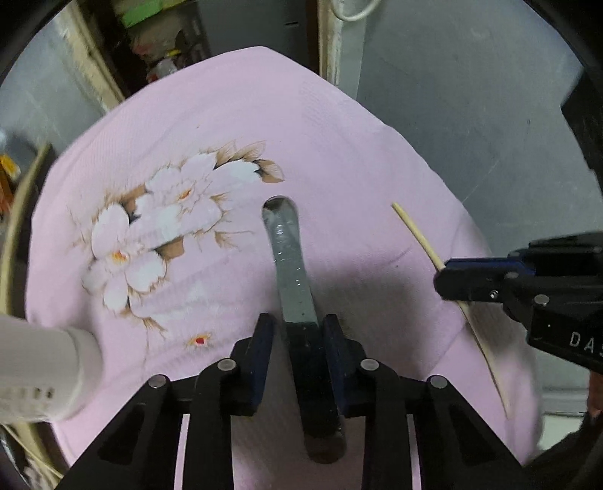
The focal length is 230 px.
### Could you check if the pink flowered cloth @ [339, 151] is closer to the camera than 20 cm? Yes or no?
yes

### The metal knife @ [288, 264] or pixel [143, 92], farther from camera?
Pixel [143, 92] is the more distant one.

### Need depth of the chopstick @ [418, 234] from the camera. Use centimeters.
The chopstick @ [418, 234] sits about 12.7 cm away.

### What's the camera's distance to pixel [457, 309]? Use centimeters.
11.2 cm.

### Could you estimate how far pixel [259, 182] is from the camera? Use centimeters.
I'd say 15.0 cm.

